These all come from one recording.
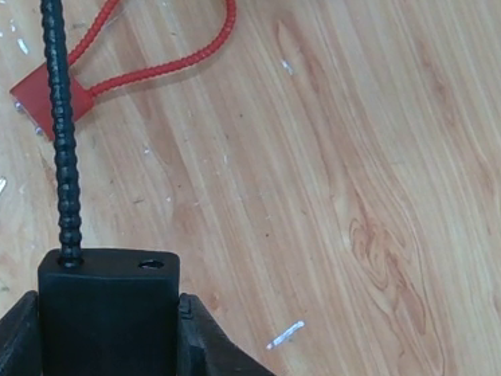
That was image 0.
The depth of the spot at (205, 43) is 34.0 centimeters.
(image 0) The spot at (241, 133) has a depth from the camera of 34.3 centimeters.
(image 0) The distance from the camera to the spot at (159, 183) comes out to 32.4 centimeters.
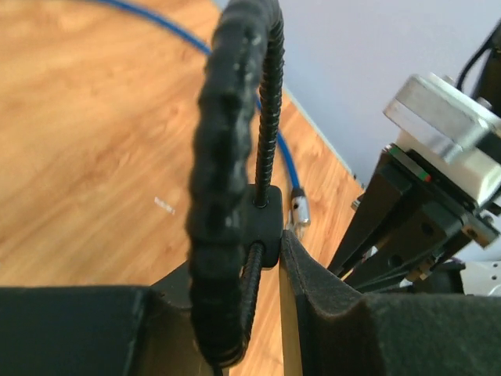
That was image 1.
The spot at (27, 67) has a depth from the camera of 32.8 centimeters.
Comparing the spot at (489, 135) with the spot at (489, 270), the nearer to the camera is the spot at (489, 135).
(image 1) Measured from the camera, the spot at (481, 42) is 55.0 centimeters away.
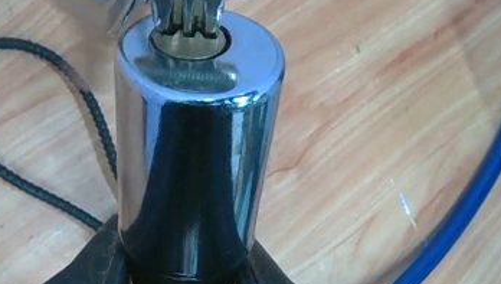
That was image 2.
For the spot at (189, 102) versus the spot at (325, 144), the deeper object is the spot at (325, 144).
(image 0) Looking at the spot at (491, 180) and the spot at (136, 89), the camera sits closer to the spot at (136, 89).
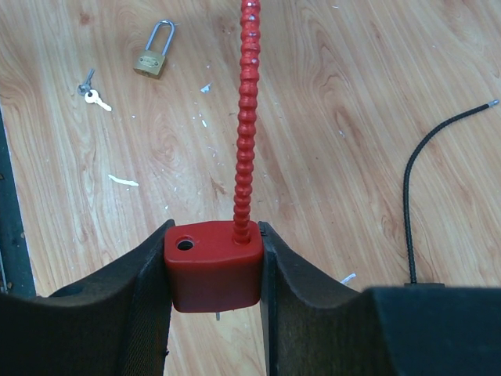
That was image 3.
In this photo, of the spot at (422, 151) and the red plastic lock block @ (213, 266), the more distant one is the spot at (422, 151).
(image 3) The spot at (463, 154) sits 38.1 centimeters from the camera.
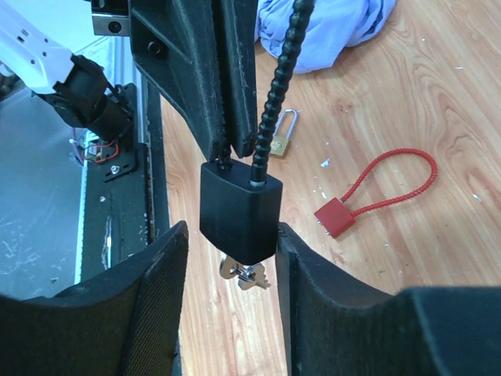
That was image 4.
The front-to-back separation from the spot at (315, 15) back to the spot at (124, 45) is 27.0 centimeters.
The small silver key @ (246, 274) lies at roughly 14.8 centimeters from the camera.
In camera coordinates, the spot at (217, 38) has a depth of 12.4 centimeters.
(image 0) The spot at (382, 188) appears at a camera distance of 37.1 centimeters.
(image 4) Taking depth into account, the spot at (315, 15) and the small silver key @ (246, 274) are 40.2 centimeters apart.
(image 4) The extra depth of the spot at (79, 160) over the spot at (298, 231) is 21.2 centimeters.
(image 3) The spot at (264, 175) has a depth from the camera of 36.1 centimeters.
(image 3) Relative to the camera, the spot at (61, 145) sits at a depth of 35.4 centimeters.
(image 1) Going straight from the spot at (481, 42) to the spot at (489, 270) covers 37.8 centimeters.
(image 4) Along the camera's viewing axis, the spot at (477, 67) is 38.8 centimeters out.
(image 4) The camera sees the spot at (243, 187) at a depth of 11.8 centimeters.
